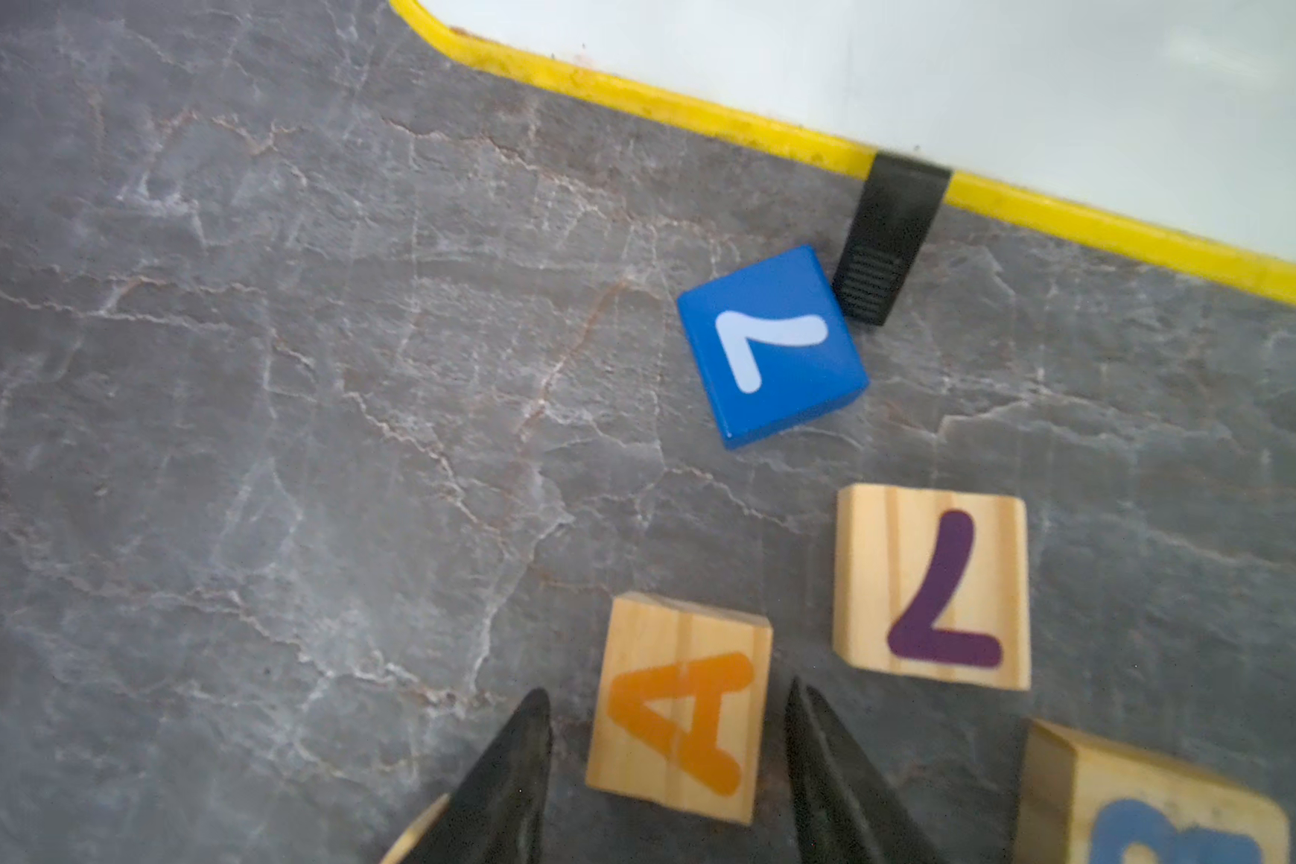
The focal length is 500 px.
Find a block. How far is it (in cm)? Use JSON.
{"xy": [679, 707], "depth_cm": 8.6}
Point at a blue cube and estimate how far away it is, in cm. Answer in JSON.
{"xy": [772, 345], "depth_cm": 9.6}
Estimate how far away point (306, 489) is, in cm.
11.6
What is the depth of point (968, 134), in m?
0.094
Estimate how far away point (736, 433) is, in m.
0.095
